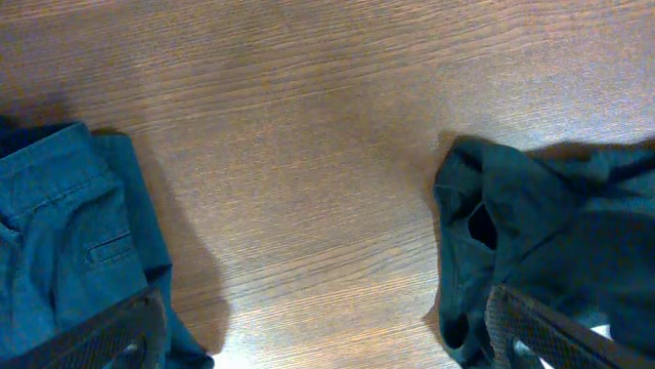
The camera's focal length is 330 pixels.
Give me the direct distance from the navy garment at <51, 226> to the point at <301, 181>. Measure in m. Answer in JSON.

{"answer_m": 0.183}

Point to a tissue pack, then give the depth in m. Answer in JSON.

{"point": null, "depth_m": null}

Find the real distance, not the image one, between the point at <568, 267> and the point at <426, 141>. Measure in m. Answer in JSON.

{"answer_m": 0.180}

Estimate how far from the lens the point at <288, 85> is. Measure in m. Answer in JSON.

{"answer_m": 0.278}

